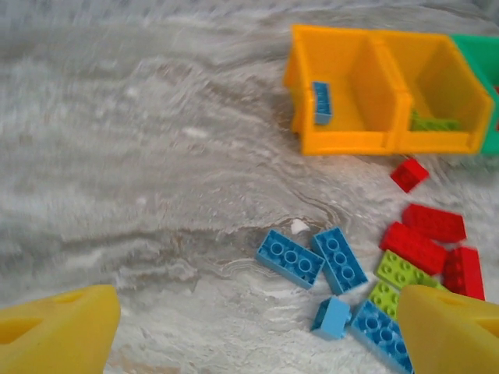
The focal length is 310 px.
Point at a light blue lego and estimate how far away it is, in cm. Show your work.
Pixel: (333, 315)
Edge pixels: (317, 313), (344, 324)
Apparent size = √((344 − 317)² + (324 − 313)²) = 29 px
Actual size ≈ 2.7 cm
Distance = focal length × actual size / apparent size = 310 × 2.7 / 29 = 28.9 cm
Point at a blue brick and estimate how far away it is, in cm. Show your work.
Pixel: (279, 253)
Edge pixels: (262, 244), (317, 275)
Apparent size = √((317 − 262)² + (275 − 244)²) = 63 px
Actual size ≈ 6.3 cm
Distance = focal length × actual size / apparent size = 310 × 6.3 / 63 = 31.0 cm
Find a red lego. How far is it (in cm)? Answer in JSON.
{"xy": [461, 269], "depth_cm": 31.4}
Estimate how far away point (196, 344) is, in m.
0.277
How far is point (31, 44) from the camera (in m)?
0.444
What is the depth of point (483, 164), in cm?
43.2
